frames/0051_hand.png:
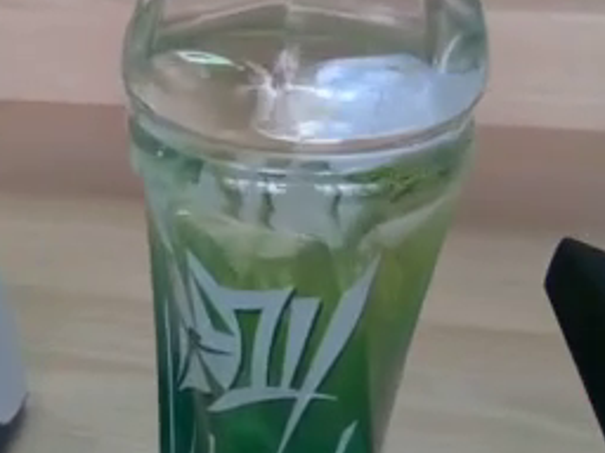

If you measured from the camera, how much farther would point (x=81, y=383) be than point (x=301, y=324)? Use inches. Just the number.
6.6
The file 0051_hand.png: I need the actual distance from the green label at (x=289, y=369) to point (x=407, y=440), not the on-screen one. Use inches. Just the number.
6.5
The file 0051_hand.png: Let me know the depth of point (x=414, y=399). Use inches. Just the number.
12.4
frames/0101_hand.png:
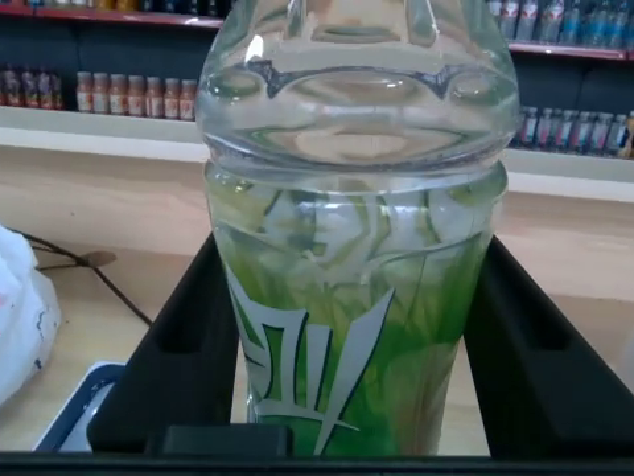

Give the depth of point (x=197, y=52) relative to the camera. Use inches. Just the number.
77.9
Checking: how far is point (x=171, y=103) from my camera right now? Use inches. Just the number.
75.1
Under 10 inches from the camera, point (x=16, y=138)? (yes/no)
No
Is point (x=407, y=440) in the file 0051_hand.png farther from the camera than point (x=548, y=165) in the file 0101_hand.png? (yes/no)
No
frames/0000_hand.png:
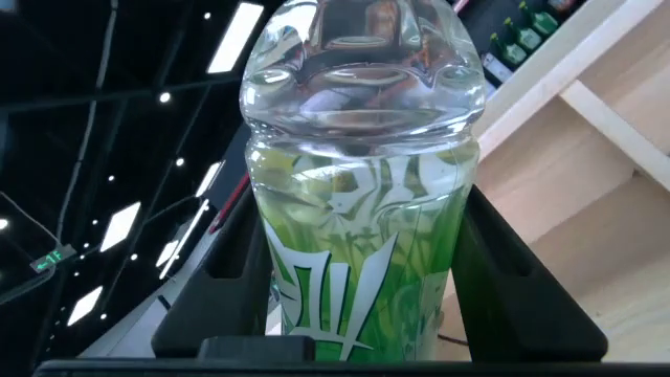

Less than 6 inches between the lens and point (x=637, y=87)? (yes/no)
No
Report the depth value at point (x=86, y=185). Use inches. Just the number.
125.2
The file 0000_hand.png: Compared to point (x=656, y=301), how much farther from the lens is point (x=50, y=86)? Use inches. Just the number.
82.2
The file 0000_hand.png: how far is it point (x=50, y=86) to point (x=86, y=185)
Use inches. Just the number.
44.1
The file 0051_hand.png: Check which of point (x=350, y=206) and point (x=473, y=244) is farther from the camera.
point (x=473, y=244)
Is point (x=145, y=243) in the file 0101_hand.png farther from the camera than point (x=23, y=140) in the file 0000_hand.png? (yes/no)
No
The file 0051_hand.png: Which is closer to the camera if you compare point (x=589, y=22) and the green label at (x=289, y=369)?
green label at (x=289, y=369)
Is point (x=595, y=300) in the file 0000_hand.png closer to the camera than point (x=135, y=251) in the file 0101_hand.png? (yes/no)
Yes
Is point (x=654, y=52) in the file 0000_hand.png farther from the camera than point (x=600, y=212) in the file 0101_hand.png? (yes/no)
No
